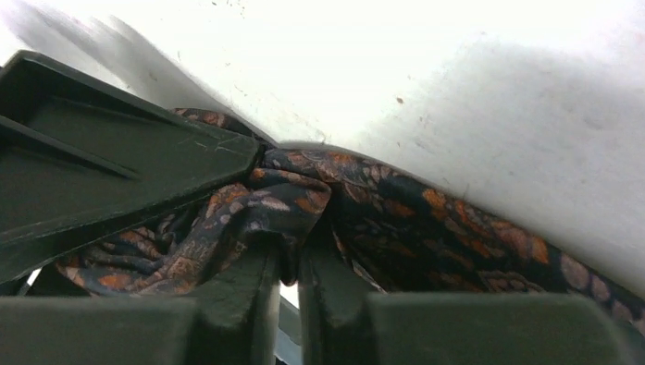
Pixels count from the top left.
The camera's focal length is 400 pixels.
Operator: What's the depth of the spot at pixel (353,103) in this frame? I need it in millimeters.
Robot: 89 millimeters
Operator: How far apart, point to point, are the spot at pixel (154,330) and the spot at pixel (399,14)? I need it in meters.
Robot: 0.058 meters
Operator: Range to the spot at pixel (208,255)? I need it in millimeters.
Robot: 102 millimeters
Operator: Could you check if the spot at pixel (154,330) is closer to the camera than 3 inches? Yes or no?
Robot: Yes
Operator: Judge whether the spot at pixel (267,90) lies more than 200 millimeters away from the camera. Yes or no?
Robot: No
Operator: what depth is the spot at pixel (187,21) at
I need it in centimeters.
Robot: 10.5 centimeters
